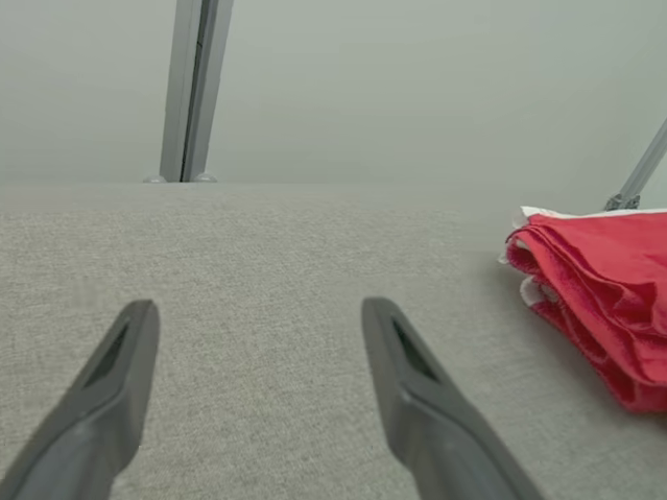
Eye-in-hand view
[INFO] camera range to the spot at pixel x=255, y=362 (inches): 8.3
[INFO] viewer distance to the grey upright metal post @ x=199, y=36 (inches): 23.0
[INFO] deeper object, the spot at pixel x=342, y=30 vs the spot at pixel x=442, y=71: spot at pixel x=442, y=71
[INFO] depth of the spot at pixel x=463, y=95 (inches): 32.5
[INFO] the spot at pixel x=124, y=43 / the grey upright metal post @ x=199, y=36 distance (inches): 3.5
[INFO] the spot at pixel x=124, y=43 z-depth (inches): 21.1
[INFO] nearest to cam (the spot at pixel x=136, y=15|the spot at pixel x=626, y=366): spot at pixel x=626, y=366
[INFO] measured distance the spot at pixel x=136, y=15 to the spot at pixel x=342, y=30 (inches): 10.4
